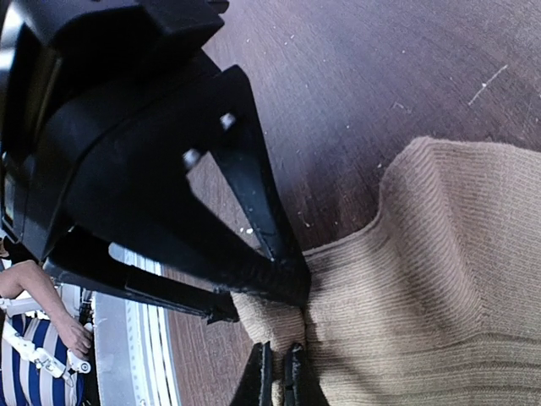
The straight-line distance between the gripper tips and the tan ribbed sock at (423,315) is 53 mm.
